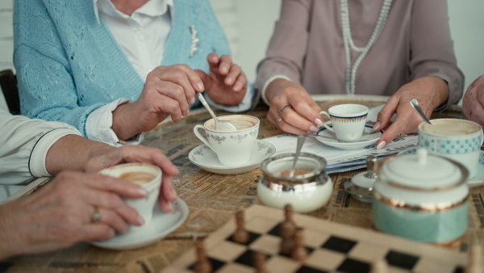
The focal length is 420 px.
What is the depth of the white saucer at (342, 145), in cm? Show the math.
Opposite edges: (314, 137), (382, 132)
True size ≈ 19.8 cm
Size in pixels = sqrt((382 - 314)^2 + (137 - 132)^2) = 68 px
Depth = focal length * true size / size in pixels = 420 * 19.8 / 68 = 122.3 cm
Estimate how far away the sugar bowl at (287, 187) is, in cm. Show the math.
Opposite edges: (257, 184), (333, 184)
True size ≈ 15.0 cm
Size in pixels = 333 - 257 = 76 px
Depth = focal length * true size / size in pixels = 420 * 15.0 / 76 = 82.9 cm
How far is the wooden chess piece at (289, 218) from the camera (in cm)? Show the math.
Opposite edges: (289, 204), (286, 230)
True size ≈ 4.6 cm
Size in pixels = sqrt((289 - 286)^2 + (230 - 204)^2) = 26 px
Depth = focal length * true size / size in pixels = 420 * 4.6 / 26 = 74.3 cm
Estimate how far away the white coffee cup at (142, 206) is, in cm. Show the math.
Opposite edges: (103, 169), (150, 221)
True size ≈ 14.1 cm
Size in pixels = sqrt((150 - 103)^2 + (221 - 169)^2) = 70 px
Depth = focal length * true size / size in pixels = 420 * 14.1 / 70 = 84.6 cm
